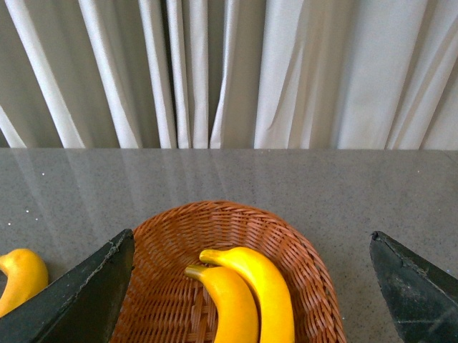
### What's the offset between my fingertips and the wicker basket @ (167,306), per axis of my own frame? (Unit: m)
0.076 m to the left, 0.213 m down and 0.121 m forward in the hand's frame.

### Please estimate the fingertips' distance from the banana @ (230,292). (Unit: m)
Distance is 0.208 m.

